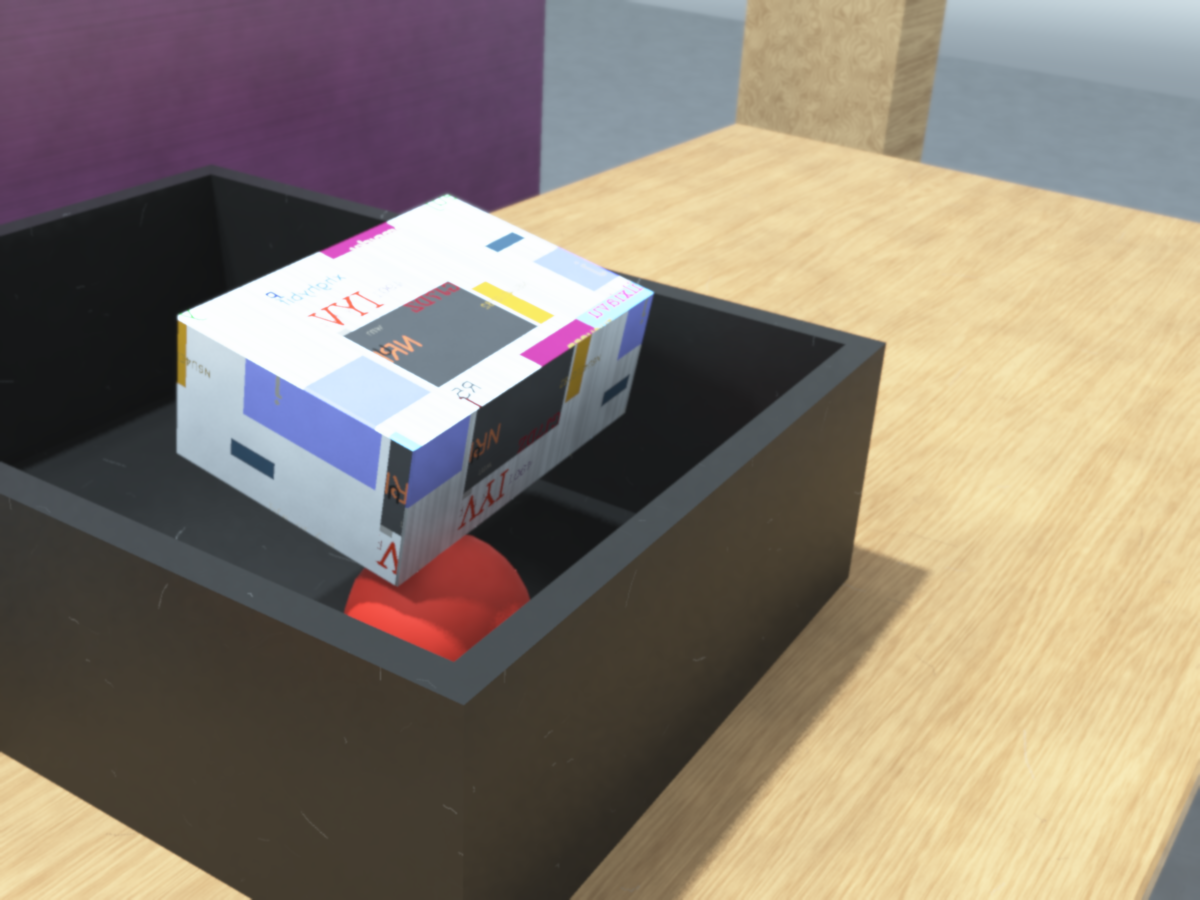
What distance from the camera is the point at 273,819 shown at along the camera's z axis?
421 mm

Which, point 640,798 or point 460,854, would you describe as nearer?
point 460,854

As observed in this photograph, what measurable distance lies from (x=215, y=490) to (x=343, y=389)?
23.6 cm

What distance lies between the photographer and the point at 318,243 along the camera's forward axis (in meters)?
0.720

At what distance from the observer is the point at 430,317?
0.514 meters

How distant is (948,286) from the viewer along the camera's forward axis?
99.1cm

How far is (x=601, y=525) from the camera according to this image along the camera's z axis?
0.662m

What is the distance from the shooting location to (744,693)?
0.552 m

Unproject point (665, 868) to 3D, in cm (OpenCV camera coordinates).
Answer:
(2.3, 14.4, 46.8)

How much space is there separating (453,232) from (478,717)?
0.880 ft

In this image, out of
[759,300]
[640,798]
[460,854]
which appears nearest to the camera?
[460,854]

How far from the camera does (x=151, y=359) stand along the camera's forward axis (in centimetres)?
74.5

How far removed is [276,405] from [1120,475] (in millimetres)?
480

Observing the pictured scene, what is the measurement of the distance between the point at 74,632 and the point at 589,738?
17.1 centimetres

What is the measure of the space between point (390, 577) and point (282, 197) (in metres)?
0.315

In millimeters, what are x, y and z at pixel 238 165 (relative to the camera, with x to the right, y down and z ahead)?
(-316, -249, 1187)

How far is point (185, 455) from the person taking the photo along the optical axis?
1.686ft

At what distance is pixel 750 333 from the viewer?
60.0 cm

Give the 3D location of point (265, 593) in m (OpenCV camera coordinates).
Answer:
(-0.096, 0.041, 0.392)

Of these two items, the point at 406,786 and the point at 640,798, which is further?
the point at 640,798

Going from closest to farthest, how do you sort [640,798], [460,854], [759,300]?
[460,854], [640,798], [759,300]

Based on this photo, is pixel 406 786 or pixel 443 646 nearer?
pixel 406 786

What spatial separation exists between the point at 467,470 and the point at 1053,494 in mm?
370
